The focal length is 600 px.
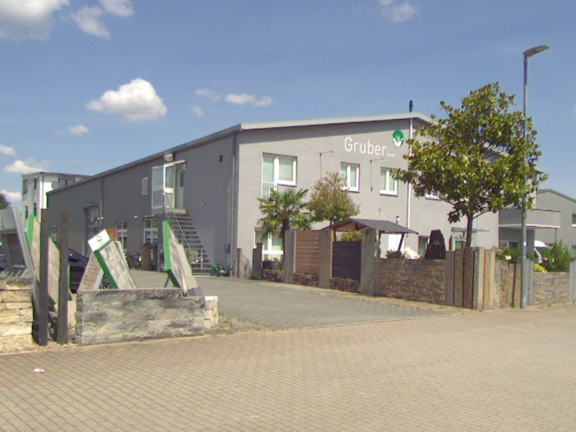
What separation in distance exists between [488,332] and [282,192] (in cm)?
1305

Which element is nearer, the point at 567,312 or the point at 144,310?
the point at 144,310

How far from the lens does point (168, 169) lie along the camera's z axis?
30.2m

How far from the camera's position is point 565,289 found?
18566 mm

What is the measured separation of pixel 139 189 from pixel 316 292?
19.7 metres

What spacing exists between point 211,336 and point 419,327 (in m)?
4.29

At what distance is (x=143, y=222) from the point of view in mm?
34124

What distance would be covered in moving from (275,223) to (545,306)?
31.6 feet

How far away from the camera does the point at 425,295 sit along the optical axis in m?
16.5

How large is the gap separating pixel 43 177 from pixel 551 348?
5651 cm

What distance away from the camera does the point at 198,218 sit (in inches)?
1103

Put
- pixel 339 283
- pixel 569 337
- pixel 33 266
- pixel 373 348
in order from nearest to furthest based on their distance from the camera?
pixel 33 266, pixel 373 348, pixel 569 337, pixel 339 283

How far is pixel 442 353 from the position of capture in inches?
335

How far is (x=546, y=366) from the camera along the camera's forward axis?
811 centimetres

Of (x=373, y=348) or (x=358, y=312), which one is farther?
(x=358, y=312)

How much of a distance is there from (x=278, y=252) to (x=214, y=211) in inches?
135

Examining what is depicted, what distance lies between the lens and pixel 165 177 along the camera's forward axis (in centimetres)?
2851

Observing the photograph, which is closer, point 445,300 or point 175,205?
point 445,300

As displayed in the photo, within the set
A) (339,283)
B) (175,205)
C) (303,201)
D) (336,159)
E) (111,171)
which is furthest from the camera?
(111,171)

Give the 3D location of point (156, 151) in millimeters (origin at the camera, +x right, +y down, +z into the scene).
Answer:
(-7146, -3336, 32237)

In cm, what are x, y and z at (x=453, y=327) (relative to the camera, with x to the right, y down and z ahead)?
(303, 201, 1135)

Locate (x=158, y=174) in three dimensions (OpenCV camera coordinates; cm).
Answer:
(-636, -197, 2904)

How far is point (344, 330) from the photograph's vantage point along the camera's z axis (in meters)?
10.2
